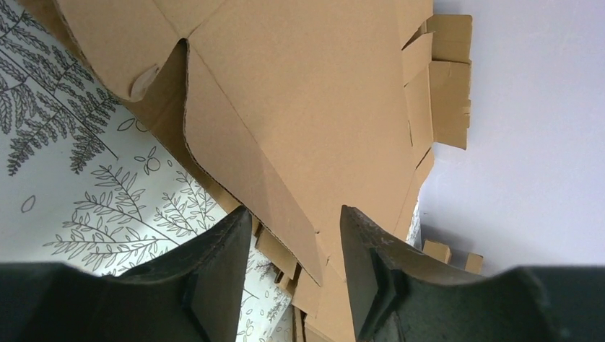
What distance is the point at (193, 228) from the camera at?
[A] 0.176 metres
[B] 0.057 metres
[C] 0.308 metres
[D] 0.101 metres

A

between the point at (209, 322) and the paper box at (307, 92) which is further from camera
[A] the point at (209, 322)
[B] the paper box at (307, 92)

B

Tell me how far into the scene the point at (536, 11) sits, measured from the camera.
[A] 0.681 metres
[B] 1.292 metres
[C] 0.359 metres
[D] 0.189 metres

C

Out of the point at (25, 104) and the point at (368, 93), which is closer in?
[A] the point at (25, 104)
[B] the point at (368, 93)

A

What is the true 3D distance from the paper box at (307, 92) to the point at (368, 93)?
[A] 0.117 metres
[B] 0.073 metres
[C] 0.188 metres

A

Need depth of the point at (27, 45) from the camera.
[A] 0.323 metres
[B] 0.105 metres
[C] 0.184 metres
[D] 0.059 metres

B

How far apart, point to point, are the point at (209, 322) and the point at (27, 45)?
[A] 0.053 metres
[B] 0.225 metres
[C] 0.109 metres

C

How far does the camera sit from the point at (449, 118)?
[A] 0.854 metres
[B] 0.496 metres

B

